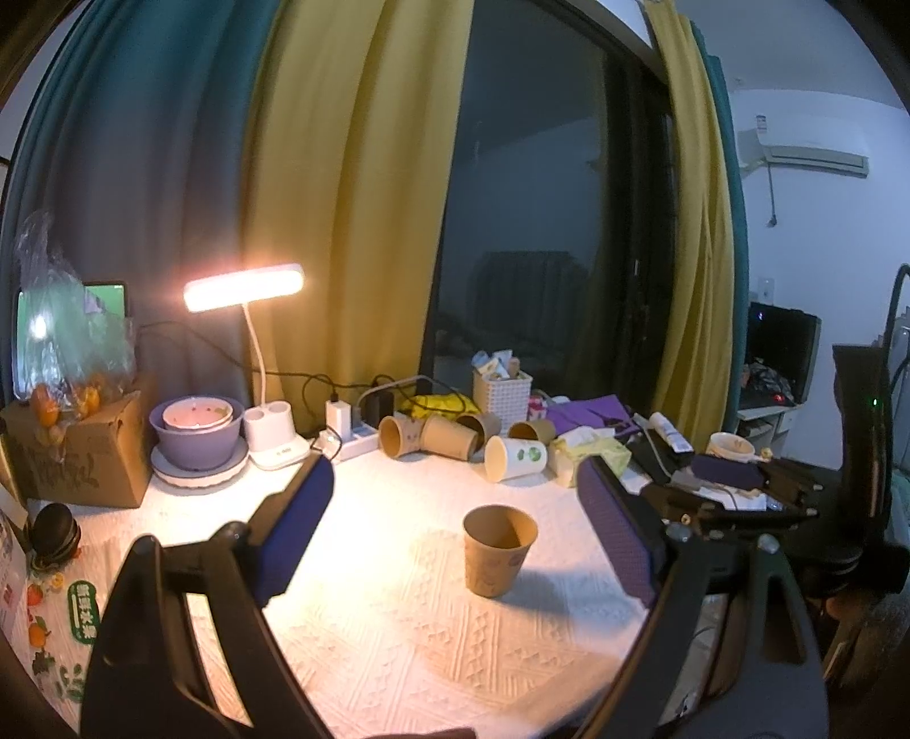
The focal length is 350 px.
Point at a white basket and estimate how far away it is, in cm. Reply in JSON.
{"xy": [504, 398], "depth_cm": 69.0}
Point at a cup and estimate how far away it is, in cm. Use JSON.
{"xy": [500, 535], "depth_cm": 34.1}
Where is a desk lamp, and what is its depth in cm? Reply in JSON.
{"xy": [273, 440], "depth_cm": 52.2}
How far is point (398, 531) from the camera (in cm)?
40.0
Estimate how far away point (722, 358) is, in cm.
95.0
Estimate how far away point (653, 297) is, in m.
1.075
